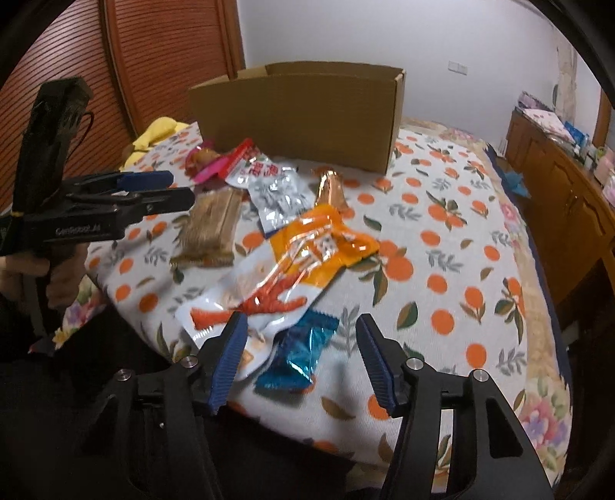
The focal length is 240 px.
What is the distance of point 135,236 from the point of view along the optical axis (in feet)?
0.784

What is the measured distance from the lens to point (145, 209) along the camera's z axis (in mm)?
135

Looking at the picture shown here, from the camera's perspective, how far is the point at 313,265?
0.585ft

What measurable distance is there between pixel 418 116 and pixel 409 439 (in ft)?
7.548

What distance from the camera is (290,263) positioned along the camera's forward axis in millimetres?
177

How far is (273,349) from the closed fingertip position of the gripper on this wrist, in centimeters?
3.8

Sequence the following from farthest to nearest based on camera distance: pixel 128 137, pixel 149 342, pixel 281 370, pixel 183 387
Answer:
pixel 128 137
pixel 149 342
pixel 281 370
pixel 183 387

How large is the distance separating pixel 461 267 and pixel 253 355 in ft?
0.614

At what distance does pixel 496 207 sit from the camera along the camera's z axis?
0.736ft

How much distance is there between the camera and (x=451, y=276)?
0.570 feet

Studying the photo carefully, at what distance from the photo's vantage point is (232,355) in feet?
0.311

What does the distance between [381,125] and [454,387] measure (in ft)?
0.833

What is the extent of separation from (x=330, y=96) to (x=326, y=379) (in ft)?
0.886

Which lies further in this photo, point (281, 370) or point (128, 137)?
point (128, 137)

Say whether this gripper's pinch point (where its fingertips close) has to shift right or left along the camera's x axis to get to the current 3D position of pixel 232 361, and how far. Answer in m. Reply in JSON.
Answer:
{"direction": "left", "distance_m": 0.031}

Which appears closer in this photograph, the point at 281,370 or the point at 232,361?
the point at 232,361

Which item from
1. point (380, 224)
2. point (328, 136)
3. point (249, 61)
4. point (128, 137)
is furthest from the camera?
point (249, 61)

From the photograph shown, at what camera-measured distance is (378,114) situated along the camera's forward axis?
21.6 centimetres

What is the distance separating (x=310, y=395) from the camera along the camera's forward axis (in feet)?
0.422

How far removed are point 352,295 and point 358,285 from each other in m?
0.010

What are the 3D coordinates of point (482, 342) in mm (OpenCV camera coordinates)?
(138, 67, 132)

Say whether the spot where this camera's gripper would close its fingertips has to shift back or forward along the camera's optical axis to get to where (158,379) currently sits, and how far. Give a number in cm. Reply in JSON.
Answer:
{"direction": "back", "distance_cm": 6.2}

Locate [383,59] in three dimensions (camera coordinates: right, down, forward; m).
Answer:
(0.681, -1.622, 1.375)

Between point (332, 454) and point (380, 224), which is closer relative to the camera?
point (332, 454)

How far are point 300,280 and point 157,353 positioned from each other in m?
0.133

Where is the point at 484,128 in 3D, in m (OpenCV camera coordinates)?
(1.648, -1.137, 1.413)

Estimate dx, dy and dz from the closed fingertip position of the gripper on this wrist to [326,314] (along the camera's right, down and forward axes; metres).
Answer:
(0.017, 0.006, 0.036)
